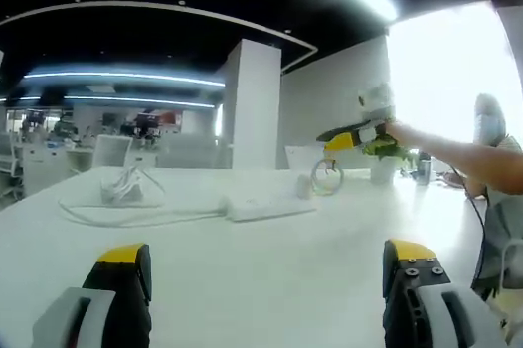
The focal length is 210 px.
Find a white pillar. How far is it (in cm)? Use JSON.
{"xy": [254, 65], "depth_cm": 289.0}
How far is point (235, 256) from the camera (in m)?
0.233
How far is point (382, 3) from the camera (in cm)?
163.3
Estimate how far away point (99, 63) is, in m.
3.128
